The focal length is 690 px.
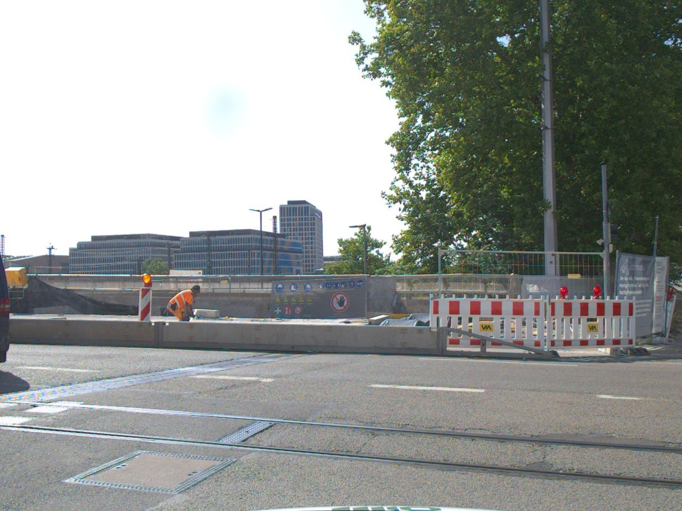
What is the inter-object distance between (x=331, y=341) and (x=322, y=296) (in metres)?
10.0

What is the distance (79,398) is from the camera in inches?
315

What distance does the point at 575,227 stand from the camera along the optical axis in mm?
22148

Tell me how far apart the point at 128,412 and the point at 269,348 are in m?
6.76

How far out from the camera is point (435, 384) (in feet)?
30.3

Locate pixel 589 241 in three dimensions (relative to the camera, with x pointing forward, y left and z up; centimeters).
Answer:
(2205, -800, 42)

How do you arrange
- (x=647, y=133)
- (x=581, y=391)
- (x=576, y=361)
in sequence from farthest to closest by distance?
(x=647, y=133) → (x=576, y=361) → (x=581, y=391)

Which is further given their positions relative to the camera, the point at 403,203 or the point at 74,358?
the point at 403,203

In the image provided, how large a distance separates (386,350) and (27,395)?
6.73 m

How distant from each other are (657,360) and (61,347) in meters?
11.7

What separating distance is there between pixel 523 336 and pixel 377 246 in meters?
53.5

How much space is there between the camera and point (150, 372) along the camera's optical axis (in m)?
10.5

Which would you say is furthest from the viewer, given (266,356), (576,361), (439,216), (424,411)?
(439,216)

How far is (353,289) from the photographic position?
23321 mm

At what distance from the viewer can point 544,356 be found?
41.4 feet

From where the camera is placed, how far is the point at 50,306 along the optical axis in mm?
26725

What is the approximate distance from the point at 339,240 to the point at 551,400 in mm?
59042

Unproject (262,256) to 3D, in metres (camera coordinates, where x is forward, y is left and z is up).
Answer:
(50.10, 5.69, -0.10)

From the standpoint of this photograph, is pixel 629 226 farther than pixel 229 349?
Yes

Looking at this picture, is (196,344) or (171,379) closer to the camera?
(171,379)

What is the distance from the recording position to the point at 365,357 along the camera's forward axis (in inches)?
487

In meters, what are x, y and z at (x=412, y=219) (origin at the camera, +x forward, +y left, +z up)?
(26.09, -2.71, 1.32)

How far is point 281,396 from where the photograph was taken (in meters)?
8.23
